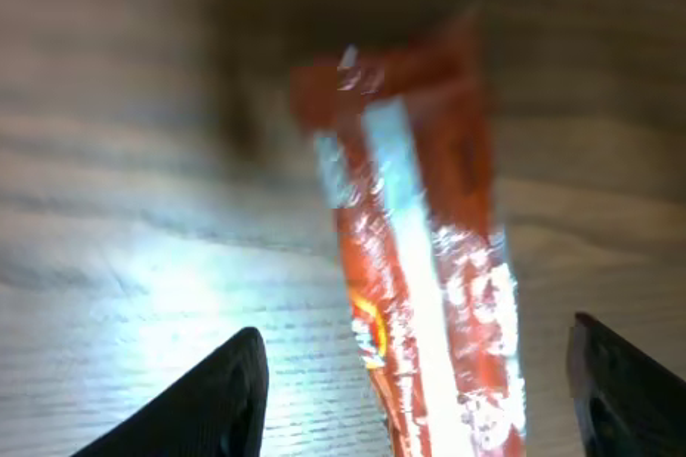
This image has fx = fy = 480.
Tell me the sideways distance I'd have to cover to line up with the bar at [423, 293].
0.5cm right
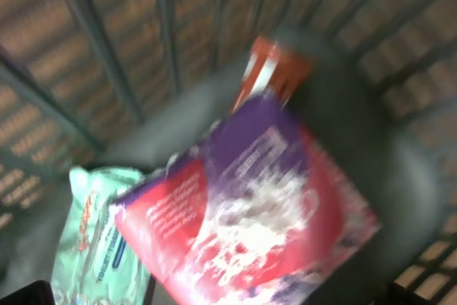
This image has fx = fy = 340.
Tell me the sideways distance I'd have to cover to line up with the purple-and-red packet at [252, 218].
2.4cm right
